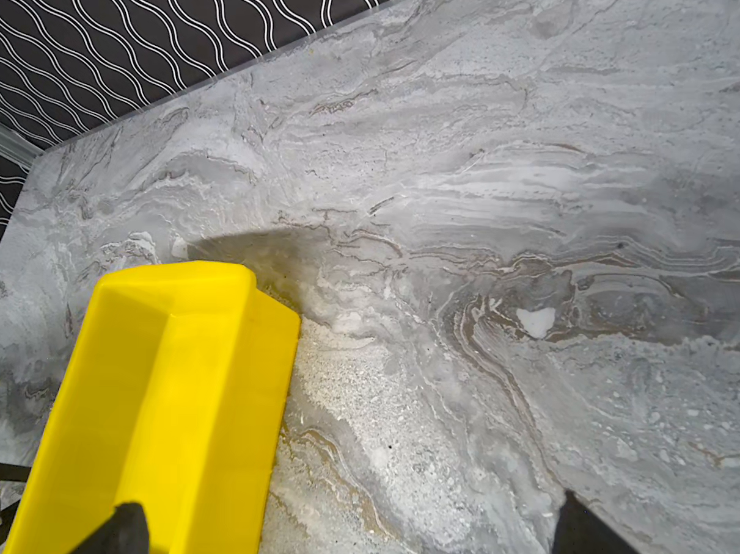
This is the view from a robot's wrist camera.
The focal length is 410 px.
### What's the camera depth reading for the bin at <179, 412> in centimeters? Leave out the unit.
34.3

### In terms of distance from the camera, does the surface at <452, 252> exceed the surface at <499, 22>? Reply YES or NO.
NO.

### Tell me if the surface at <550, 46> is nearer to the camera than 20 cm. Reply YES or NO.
NO.

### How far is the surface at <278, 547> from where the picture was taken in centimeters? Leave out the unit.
26.7

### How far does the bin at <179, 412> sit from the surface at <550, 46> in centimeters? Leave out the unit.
40.2

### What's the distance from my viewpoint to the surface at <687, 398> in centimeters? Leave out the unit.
20.6

